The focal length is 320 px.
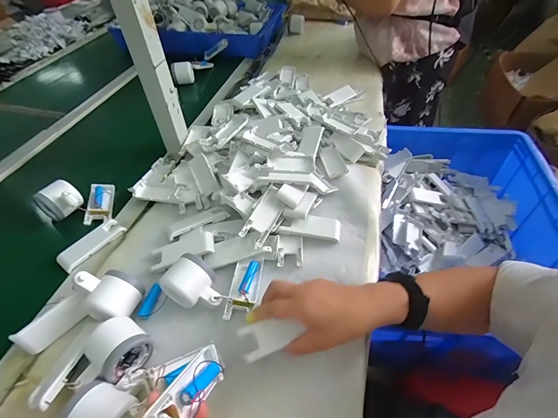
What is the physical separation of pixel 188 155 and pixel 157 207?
0.13 metres

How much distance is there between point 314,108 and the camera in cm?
69.6

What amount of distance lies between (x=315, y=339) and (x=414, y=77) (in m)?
0.82

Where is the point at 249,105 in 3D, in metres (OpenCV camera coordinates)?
(-0.069, -0.243, 0.742)

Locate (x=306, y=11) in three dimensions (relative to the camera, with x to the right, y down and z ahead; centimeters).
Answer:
(10.0, -70.0, 111.7)

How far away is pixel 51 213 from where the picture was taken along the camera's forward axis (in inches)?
21.21

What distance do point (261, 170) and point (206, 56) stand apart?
632 mm

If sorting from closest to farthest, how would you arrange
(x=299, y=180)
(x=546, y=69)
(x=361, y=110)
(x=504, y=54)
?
(x=299, y=180) → (x=361, y=110) → (x=546, y=69) → (x=504, y=54)

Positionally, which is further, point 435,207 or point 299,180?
point 435,207

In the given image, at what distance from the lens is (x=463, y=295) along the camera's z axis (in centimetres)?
35.6

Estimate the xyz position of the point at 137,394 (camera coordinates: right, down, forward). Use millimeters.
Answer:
(-154, 203, 349)

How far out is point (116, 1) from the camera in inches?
18.60

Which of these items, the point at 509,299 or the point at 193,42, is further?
the point at 193,42

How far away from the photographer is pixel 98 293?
1.292ft

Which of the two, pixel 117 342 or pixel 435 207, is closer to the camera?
pixel 117 342

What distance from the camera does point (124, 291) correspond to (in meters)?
0.41

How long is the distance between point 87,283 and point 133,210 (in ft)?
0.62

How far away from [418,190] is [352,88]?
1.028 ft

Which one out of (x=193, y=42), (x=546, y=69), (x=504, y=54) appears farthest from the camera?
(x=504, y=54)

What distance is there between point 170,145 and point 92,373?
17.07 inches

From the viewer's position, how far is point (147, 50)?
1.710 feet

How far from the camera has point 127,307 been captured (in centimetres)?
40.7

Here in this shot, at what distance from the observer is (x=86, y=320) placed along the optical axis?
418 millimetres
